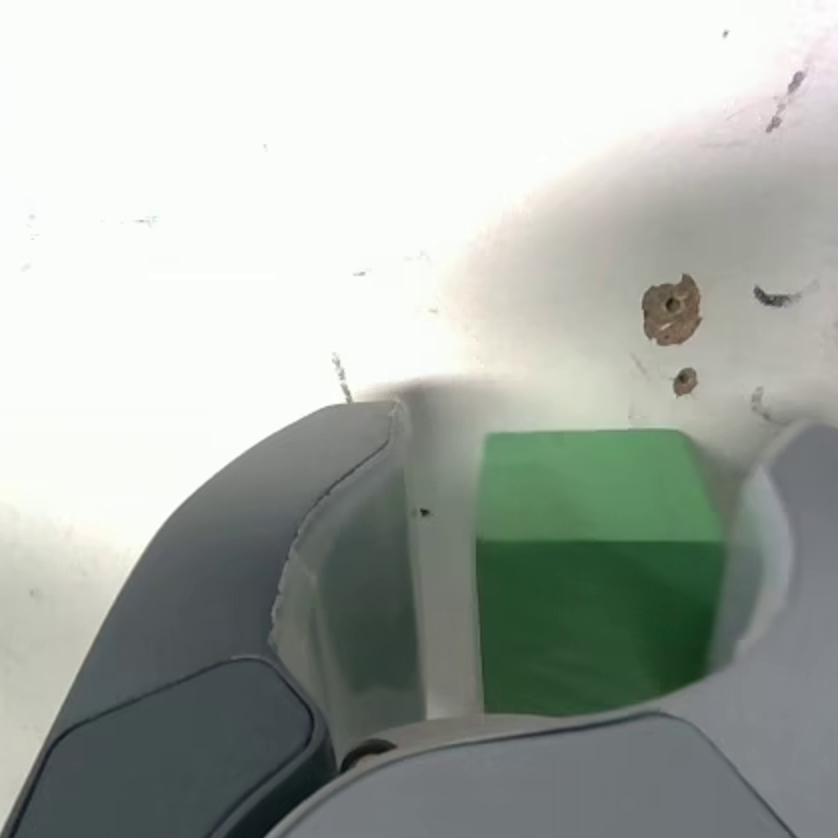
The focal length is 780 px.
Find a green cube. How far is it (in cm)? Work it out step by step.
Location: (595, 569)
Edge pixels: (477, 573), (723, 573)
Size in pixels = 723 − 477 = 246 px
Actual size ≈ 3.8 cm
Depth = focal length × actual size ÷ size in pixels = 780 × 3.8 ÷ 246 = 12.0 cm
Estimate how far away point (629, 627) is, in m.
0.127
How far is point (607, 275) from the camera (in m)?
0.141
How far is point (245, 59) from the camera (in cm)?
13.1
